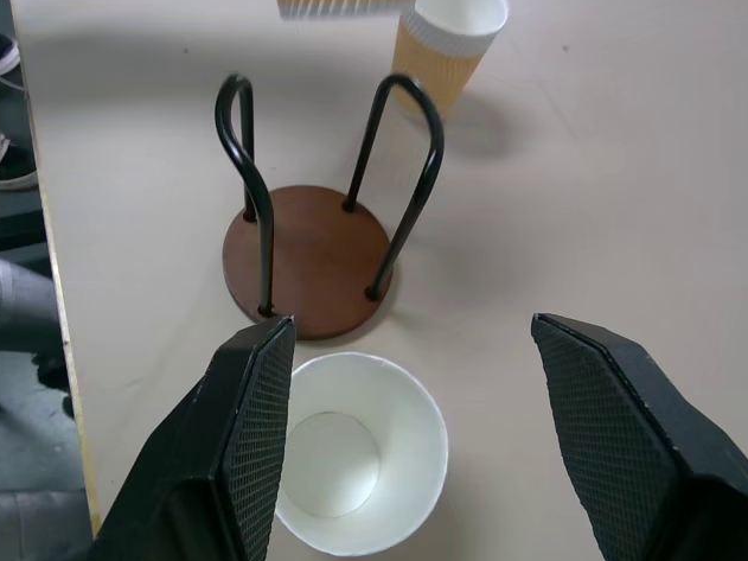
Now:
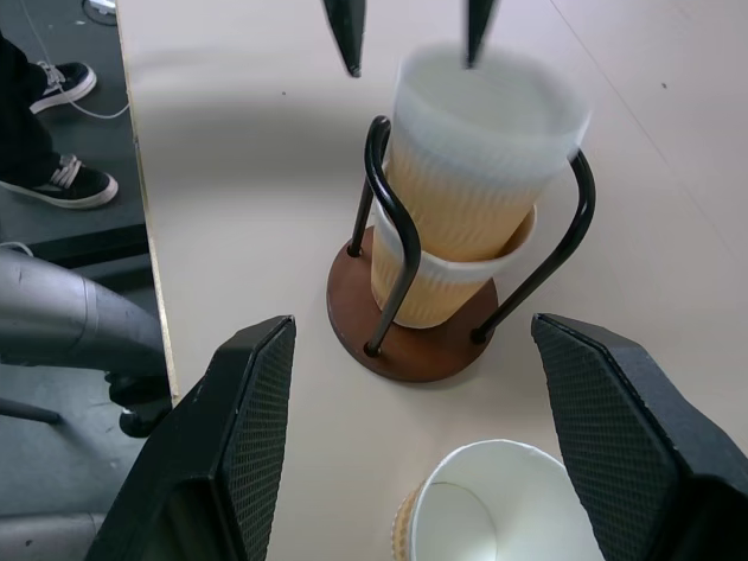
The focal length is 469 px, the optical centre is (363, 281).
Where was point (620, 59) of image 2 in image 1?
[529, 29]
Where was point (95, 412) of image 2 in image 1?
[36, 397]
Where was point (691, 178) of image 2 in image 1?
[589, 143]
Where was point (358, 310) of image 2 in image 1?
[253, 272]
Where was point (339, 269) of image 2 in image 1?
[235, 234]
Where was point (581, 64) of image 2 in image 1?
hidden
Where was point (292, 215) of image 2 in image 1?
[191, 182]
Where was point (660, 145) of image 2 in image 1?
[562, 112]
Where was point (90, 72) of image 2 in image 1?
[15, 46]
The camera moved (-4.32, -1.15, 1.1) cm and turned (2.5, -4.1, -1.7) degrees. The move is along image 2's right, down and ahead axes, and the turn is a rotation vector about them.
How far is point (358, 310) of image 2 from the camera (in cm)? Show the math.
Same point in image 1: (253, 272)
Lens distortion: small
Without the rotation = (253, 272) rotated by (-2.5, 4.1, 1.7) degrees = (288, 290)
Parallax in x = 288 - 358 = -70 px
Pixels from centre = 288 - 363 = -75 px
Depth = (focal length * move right - pixels from centre * move ahead) / parallax = (469 * (-4.32) - (-75) * 1.1) / (-70) = (-2026.08 - (-82.5)) / (-70) = -1943.58 / (-70) = 27.8 cm
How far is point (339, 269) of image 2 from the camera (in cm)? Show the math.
Same point in image 1: (235, 234)
Lens distortion: small
Without the rotation = (235, 234) rotated by (-2.5, 4.1, 1.7) degrees = (272, 252)
Parallax in x = 272 - 339 = -67 px
Pixels from centre = 272 - 363 = -91 px
Depth = (focal length * move right - pixels from centre * move ahead) / parallax = (469 * (-4.32) - (-91) * 1.1) / (-67) = (-2026.08 - (-100.1)) / (-67) = -1925.98 / (-67) = 28.7 cm
